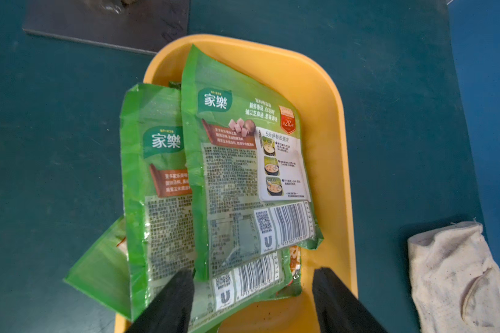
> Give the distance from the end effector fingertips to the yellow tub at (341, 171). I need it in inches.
4.7
